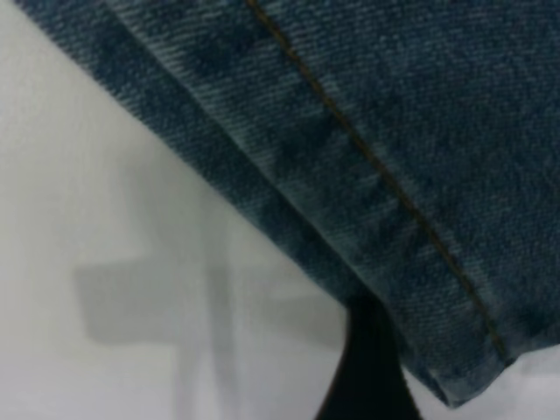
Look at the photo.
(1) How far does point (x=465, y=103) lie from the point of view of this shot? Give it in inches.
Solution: About 3.9 inches.
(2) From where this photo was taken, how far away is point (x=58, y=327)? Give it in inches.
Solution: About 4.9 inches.
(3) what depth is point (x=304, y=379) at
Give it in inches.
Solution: About 5.7 inches.
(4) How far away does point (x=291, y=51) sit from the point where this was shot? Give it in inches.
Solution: About 3.6 inches.
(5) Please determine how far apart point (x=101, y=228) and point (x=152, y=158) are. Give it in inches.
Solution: About 0.8 inches.
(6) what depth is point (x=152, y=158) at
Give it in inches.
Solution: About 4.1 inches.
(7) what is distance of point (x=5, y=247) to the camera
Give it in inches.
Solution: About 4.4 inches.
